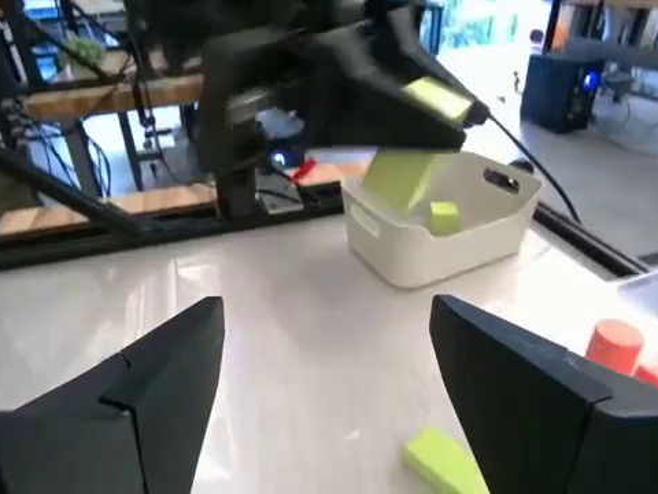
**Which is farther from the spot the photo was taken from, pixel <224, 448> or pixel <577, 146>?**
Pixel <577, 146>

**Please determine how far apart pixel <581, 437> and pixel <609, 218> are.**
253.3 cm

**Estimate how far pixel <71, 357> lies from pixel <577, 146> in the physical scene.**
330.7 cm

**What's the camera's distance to pixel <581, 437>?**
6.4 cm

**Of pixel <71, 357> and pixel <181, 431>, which is a longer way from the camera?**
Pixel <71, 357>

